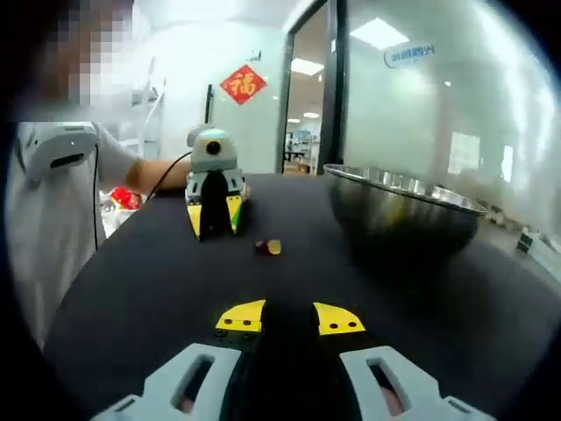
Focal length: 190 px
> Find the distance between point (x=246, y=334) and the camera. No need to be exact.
Looks like 7 centimeters.
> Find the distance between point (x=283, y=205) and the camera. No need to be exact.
Looks like 35 centimeters.
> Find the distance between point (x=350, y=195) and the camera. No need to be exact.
Looks like 15 centimeters.
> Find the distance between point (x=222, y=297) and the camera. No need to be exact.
Looks like 12 centimeters.
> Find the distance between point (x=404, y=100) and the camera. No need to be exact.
Looks like 46 centimeters.
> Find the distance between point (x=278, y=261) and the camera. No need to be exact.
Looks like 18 centimeters.
